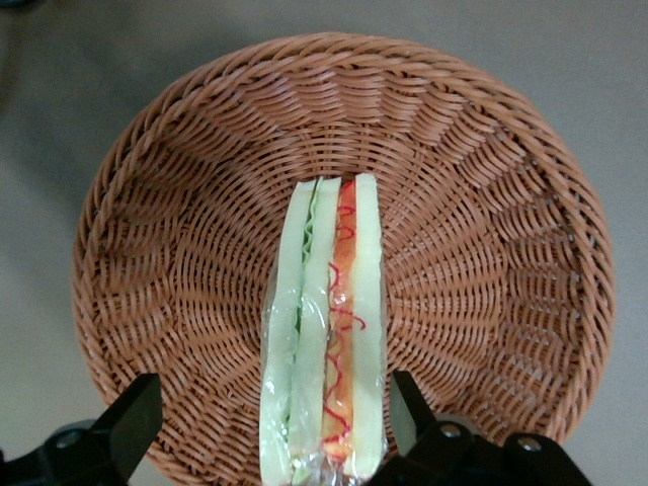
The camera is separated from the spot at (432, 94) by 191 millimeters.
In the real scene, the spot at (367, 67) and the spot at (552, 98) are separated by 121 millimeters, point to point.
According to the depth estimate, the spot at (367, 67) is 185 millimeters from the camera.
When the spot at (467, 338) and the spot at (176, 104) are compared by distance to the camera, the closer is the spot at (176, 104).
